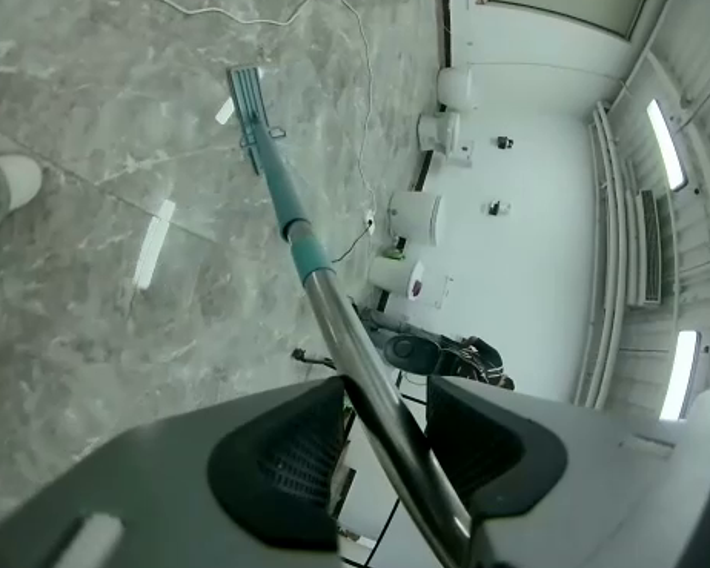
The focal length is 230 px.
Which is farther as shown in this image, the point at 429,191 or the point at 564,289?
the point at 429,191

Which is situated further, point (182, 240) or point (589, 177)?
point (589, 177)

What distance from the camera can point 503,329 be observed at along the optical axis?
7.419ft

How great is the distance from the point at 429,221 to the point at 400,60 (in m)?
1.377

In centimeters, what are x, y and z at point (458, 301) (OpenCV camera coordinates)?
(117.9, 21.3, 248.4)

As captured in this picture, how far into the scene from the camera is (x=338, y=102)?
3.114 feet

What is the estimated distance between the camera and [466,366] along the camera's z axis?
64.47 inches

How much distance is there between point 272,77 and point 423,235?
1865mm

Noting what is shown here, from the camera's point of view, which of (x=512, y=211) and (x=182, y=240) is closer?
(x=182, y=240)

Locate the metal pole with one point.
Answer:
(355, 353)

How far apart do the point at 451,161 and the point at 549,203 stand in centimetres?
139.9

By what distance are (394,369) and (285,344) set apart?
120.9cm

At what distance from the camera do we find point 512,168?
2.479 metres

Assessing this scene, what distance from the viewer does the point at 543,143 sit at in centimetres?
234.5

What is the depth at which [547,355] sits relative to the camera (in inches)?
79.66

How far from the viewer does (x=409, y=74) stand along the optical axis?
1.555 m

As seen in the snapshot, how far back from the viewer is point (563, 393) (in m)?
1.876

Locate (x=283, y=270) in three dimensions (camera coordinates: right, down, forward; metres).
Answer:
(-0.318, -0.056, 1.022)
